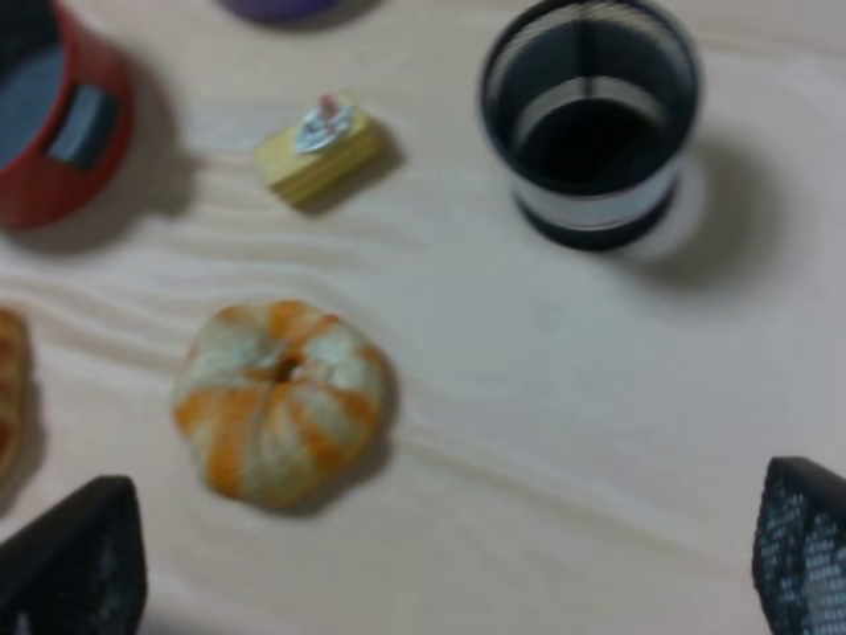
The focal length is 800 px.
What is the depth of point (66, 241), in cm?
48.0
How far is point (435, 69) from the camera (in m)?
0.453
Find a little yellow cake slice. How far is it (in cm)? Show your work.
Location: (307, 158)
Opposite edges: (265, 183), (366, 115)
Span in the image = √((366 - 265)² + (183 - 115)²) = 122 px
Real span ≈ 6.4 cm
Depth = focal length · real span / span in the image = 800 · 6.4 / 122 = 42.0 cm
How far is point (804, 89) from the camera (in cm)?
40.9
